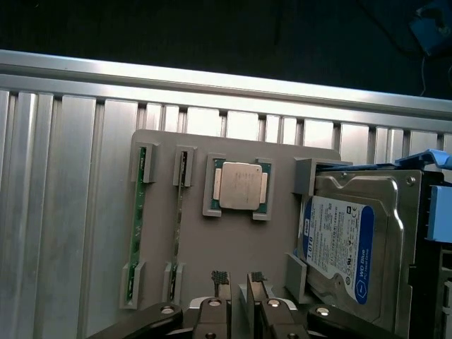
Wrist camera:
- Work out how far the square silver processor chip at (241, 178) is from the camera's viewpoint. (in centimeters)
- 25.7 centimeters.
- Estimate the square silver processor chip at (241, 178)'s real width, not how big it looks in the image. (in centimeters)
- 3.7 centimeters.
